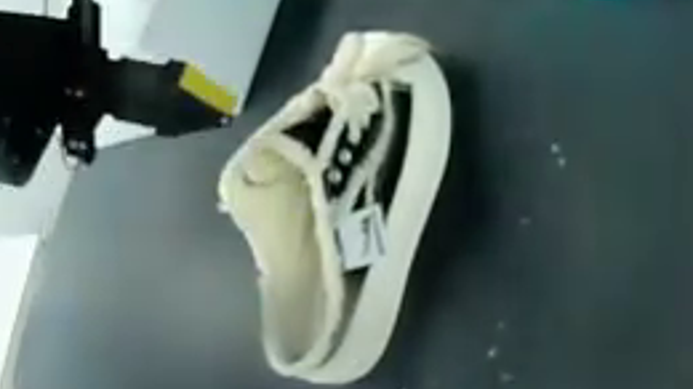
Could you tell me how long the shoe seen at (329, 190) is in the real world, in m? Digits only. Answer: 0.238
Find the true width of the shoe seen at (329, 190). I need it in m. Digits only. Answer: 0.139
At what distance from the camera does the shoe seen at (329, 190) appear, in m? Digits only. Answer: 0.336
